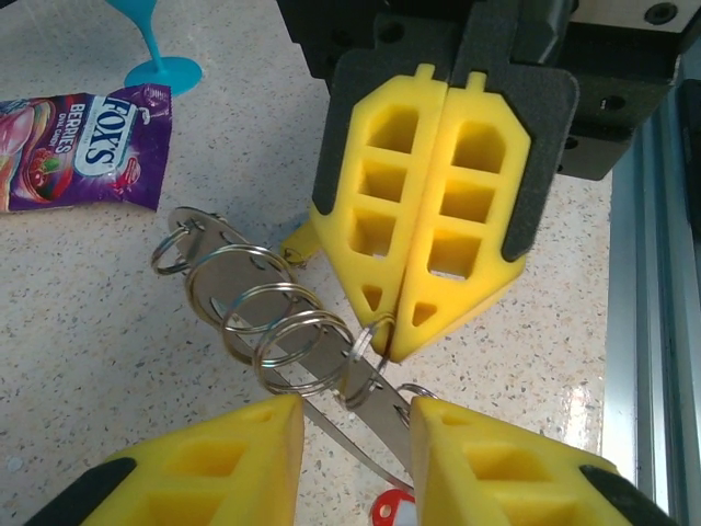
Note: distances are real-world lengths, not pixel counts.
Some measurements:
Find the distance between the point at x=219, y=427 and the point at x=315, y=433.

0.163 meters

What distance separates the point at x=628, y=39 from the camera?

0.103 meters

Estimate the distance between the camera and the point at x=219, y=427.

0.074 meters

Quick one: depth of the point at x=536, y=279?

0.281 meters

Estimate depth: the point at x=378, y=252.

0.115 meters

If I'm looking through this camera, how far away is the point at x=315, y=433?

0.225 meters

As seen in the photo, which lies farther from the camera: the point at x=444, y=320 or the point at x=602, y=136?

the point at x=602, y=136

